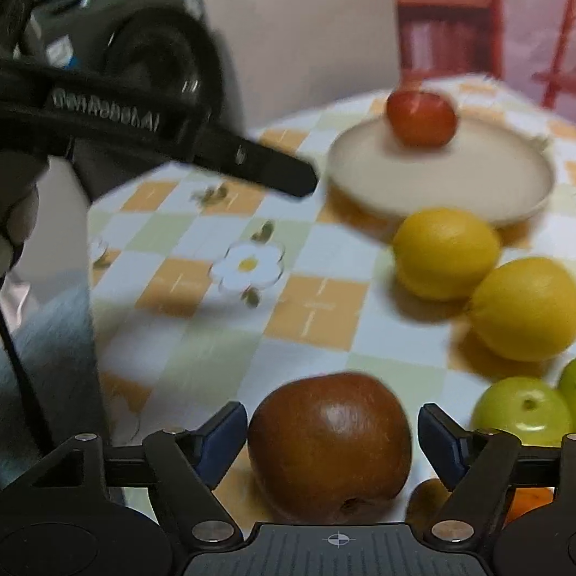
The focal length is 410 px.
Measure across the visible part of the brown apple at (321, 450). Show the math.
Actual size ≈ 5.4 cm
Edge pixels: (250, 458), (412, 440)
Size in the image = √((412 - 250)² + (458 - 440)²) = 163 px
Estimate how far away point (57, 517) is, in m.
0.051
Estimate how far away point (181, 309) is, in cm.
27.7
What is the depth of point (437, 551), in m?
0.054
